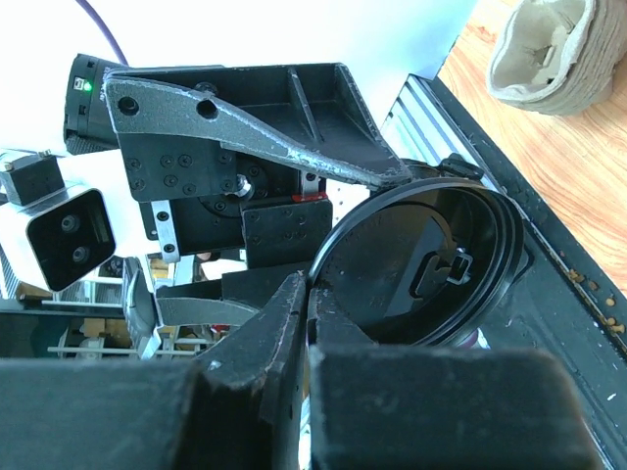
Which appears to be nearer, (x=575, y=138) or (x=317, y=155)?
(x=317, y=155)

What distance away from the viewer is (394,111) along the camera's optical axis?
29.06 inches

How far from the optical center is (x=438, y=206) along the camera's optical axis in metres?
0.160

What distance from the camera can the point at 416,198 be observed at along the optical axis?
154 millimetres

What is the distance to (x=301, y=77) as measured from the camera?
182 mm

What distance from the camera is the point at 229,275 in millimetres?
235

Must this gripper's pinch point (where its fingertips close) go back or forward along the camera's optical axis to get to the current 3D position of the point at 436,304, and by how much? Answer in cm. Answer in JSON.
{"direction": "forward", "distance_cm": 3.8}

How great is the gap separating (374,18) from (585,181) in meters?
0.399

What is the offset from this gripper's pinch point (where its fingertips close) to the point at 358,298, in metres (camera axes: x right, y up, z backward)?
(0.019, -0.008, -0.018)

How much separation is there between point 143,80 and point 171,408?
0.157 m

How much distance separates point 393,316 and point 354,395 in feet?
0.512

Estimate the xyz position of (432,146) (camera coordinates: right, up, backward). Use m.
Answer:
(0.180, 0.134, -0.627)

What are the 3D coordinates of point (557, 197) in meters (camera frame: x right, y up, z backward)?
(0.246, 0.038, -0.413)

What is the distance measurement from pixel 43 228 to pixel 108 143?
8.5 cm

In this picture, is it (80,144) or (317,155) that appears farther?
(80,144)

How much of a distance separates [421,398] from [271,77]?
0.170 meters

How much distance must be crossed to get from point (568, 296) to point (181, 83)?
0.389m

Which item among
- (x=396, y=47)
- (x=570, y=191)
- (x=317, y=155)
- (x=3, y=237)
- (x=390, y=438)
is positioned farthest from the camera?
(x=396, y=47)

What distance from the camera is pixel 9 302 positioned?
3.842 m

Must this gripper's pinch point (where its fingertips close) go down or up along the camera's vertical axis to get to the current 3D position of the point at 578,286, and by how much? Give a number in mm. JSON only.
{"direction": "down", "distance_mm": 33}

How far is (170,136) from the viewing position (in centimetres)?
19.0

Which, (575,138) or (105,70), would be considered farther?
(575,138)

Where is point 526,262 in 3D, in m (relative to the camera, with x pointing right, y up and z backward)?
(0.224, -0.029, -0.433)

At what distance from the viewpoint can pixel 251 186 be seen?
0.227m

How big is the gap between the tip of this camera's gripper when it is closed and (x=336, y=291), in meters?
0.015

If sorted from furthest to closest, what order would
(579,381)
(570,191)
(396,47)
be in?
(396,47), (570,191), (579,381)

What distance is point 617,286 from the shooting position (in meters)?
0.350
